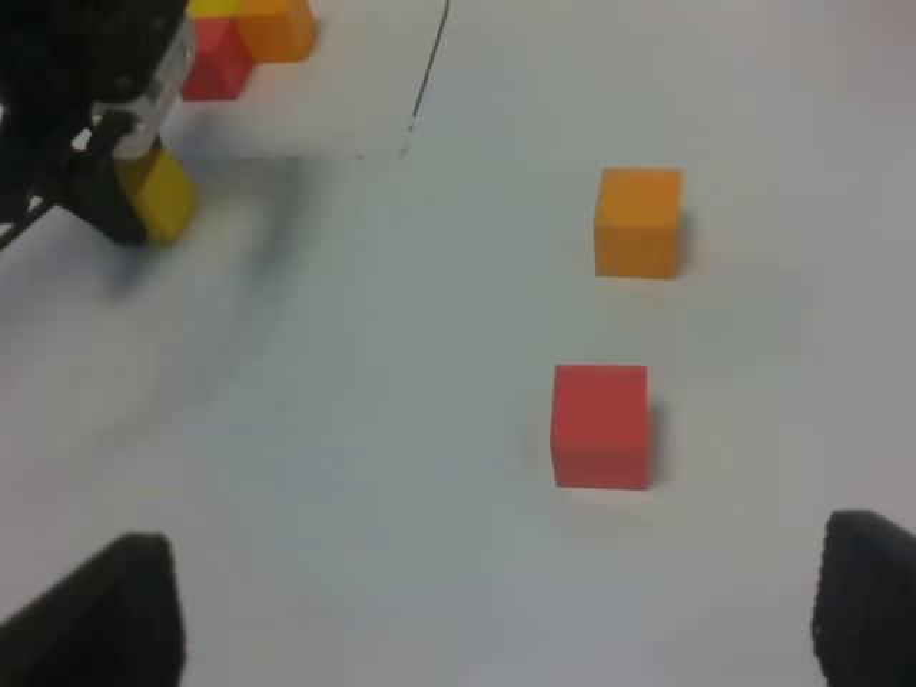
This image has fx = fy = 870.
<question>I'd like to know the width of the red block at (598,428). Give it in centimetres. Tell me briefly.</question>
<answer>From the image, the width of the red block at (598,428) is estimated at 3.9 cm.</answer>
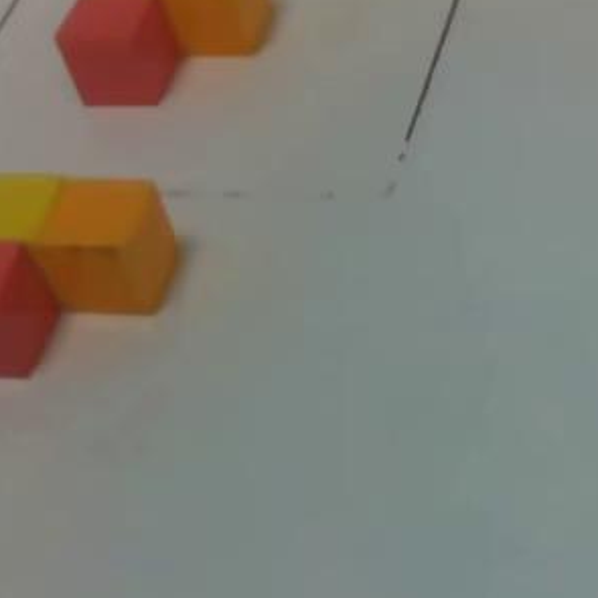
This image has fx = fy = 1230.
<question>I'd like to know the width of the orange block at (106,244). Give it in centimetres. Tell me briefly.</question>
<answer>From the image, the width of the orange block at (106,244) is estimated at 5.9 cm.</answer>
